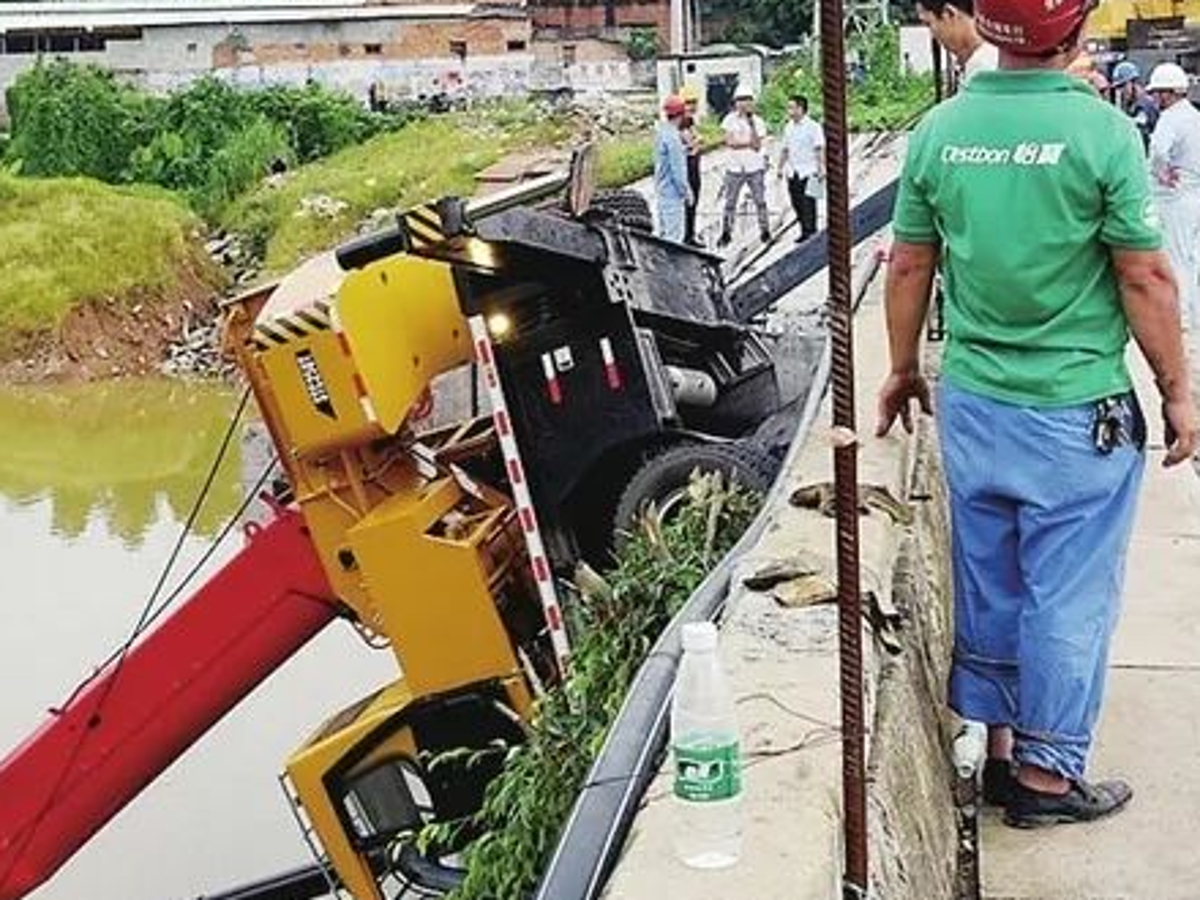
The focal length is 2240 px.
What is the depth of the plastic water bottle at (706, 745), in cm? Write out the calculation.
Edges: (706, 621), (706, 870)
Real size ≈ 33.8 cm
Apparent size = 870 − 621 = 249 px
Depth = focal length × real size ÷ apparent size = 2240 × 33.8 ÷ 249 = 304.1 cm
